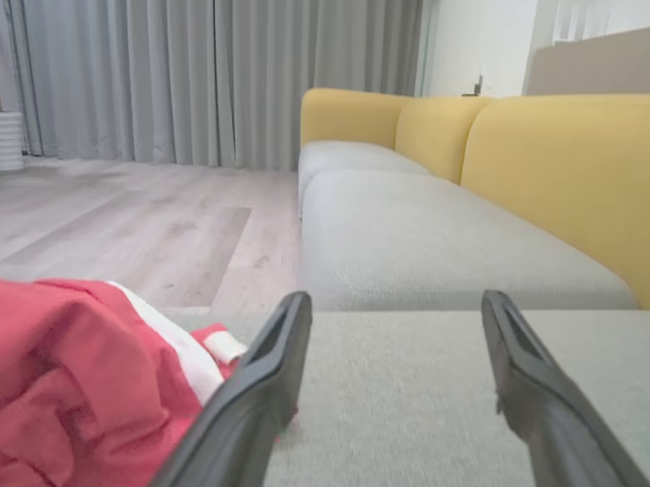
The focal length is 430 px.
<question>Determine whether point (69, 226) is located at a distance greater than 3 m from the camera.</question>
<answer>No.</answer>
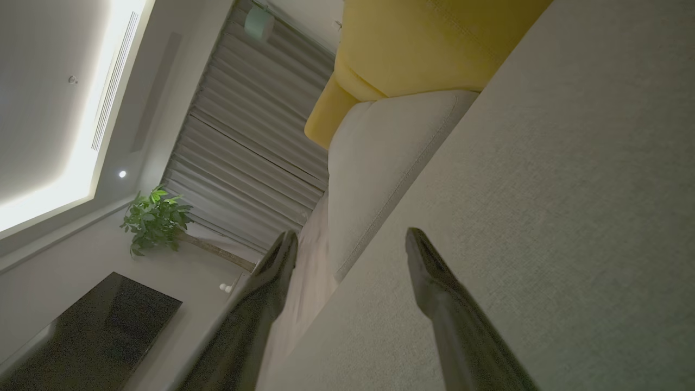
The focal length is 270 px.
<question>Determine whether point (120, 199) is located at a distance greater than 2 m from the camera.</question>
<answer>Yes.</answer>
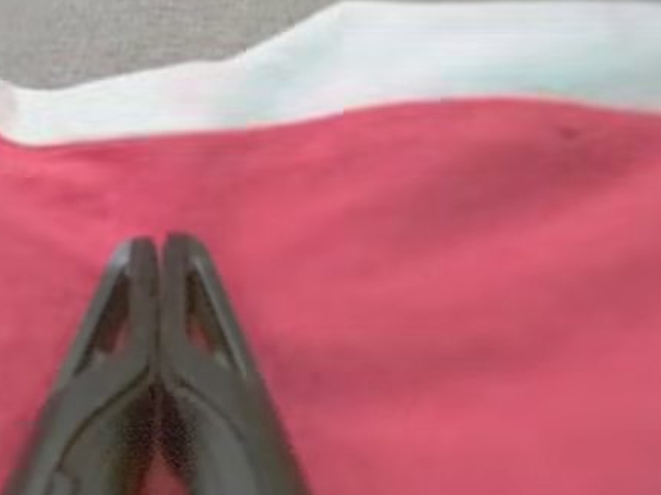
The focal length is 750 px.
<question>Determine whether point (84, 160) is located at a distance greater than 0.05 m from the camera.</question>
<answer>Yes.</answer>
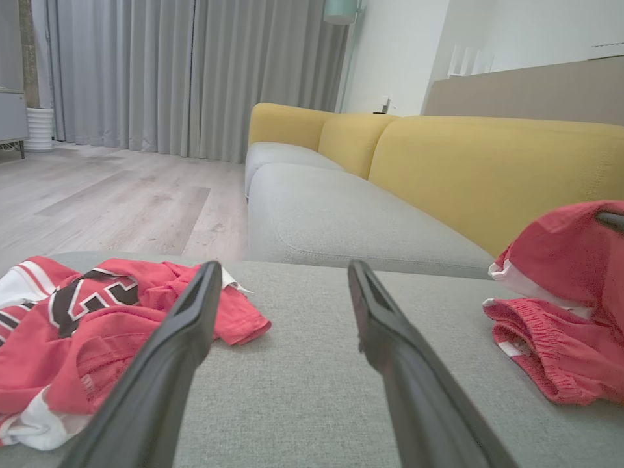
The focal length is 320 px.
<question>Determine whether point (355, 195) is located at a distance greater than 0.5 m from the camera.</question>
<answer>Yes.</answer>
